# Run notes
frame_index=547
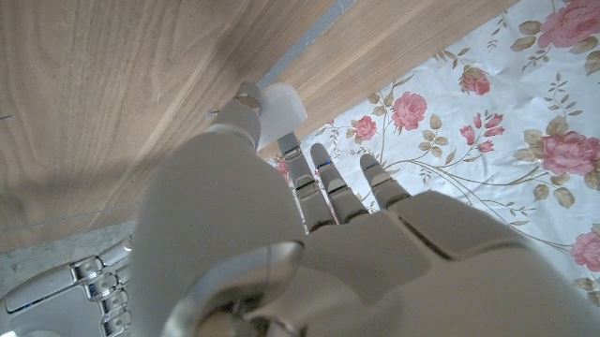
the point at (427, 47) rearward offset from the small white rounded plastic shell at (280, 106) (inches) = 7
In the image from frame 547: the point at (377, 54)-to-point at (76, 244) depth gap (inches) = 12
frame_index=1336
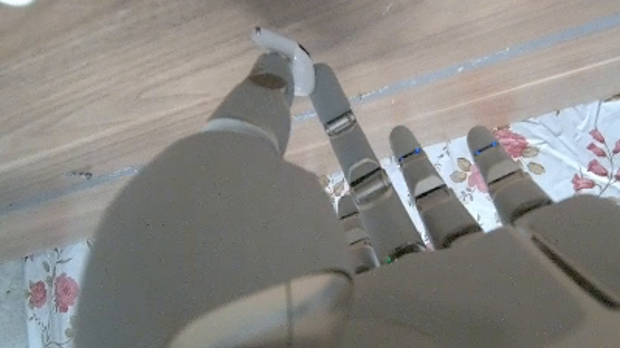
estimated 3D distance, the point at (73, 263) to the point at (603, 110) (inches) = 37
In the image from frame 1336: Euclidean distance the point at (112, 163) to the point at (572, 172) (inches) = 21
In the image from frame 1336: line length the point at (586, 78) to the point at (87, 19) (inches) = 17
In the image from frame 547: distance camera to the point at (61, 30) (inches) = 5
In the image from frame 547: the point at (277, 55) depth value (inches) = 8
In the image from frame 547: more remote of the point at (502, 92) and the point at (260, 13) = point at (502, 92)
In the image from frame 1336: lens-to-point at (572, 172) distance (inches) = 17
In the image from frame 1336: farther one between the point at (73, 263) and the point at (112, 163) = point at (73, 263)
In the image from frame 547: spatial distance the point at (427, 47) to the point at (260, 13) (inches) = 11
